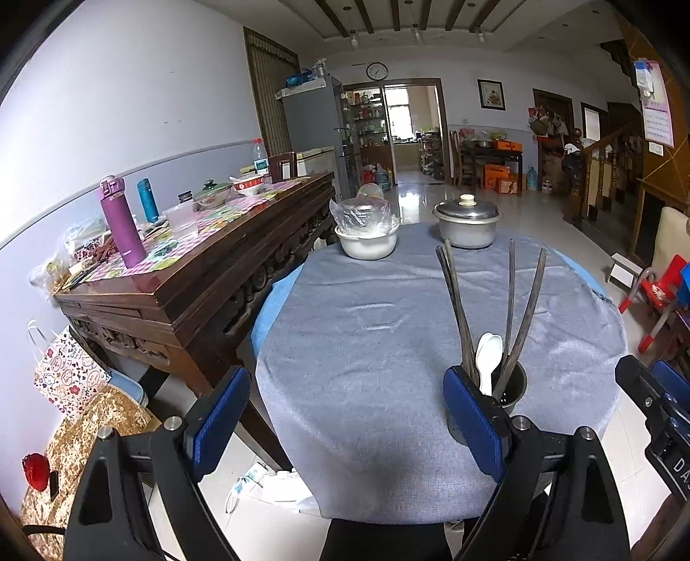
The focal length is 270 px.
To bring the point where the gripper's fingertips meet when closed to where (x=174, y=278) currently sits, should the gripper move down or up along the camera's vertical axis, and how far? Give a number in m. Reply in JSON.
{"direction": "up", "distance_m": 0.063}

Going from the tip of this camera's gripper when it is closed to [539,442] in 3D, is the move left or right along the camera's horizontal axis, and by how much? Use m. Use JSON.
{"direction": "right", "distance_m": 0.064}

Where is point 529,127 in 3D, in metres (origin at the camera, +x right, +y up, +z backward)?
(3.439, 3.135, -3.252)

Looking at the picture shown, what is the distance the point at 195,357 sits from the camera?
39.9 cm

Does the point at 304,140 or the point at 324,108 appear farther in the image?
the point at 304,140

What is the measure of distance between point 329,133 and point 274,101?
2.655ft

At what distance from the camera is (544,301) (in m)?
0.46

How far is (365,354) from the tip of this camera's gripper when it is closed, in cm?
31.9

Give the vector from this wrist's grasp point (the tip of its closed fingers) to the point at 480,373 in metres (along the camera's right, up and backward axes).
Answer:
(0.153, -0.053, -0.130)

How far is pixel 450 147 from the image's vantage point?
399.7 cm

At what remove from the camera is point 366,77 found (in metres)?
3.54

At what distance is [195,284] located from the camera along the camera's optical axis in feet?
1.33

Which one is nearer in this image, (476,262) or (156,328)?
(156,328)

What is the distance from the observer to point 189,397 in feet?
3.82

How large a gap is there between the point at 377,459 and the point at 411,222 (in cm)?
281.4

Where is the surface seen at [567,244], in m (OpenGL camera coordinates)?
(2.210, 0.511, -1.887)

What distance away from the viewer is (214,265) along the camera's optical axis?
454mm

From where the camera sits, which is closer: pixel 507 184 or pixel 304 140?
pixel 304 140

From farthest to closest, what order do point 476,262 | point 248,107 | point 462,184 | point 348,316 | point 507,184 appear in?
point 462,184, point 507,184, point 248,107, point 476,262, point 348,316

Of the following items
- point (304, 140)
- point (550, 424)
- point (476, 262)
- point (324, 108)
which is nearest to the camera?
point (550, 424)

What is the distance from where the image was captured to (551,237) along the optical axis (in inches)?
80.60

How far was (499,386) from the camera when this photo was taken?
25.2 cm

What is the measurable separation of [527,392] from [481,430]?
13.20 inches

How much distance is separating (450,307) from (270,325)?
376mm

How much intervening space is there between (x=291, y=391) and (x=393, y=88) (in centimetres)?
521.2

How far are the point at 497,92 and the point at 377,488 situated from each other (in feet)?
18.13

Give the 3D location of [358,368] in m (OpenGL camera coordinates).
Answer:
(0.023, -0.117, -0.415)
